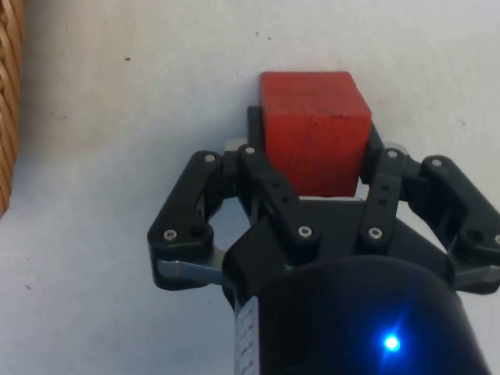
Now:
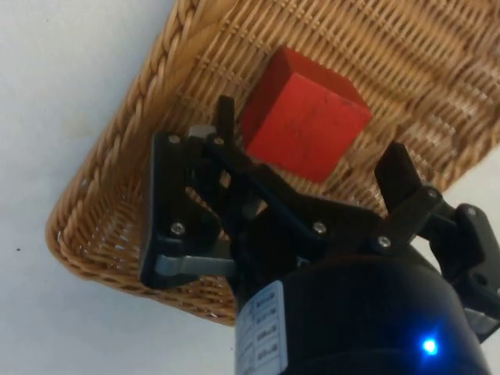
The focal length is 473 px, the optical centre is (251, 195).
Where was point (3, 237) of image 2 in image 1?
out of view
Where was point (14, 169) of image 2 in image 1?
out of view
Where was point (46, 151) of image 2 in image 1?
out of view
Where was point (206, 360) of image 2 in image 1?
[9, 306]
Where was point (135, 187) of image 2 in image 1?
out of view
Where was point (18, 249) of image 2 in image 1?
out of view
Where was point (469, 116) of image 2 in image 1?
out of view
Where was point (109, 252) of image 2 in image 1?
out of view
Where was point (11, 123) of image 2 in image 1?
out of view
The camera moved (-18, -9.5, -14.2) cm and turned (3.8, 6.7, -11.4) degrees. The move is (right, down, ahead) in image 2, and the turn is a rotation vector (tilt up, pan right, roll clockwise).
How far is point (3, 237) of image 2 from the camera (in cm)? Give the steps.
Same point in image 1: out of view, so can't triangulate
Depth by eye: about 34.6 cm
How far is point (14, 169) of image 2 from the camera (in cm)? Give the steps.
Same point in image 1: out of view, so can't triangulate
Depth by eye: about 31.5 cm
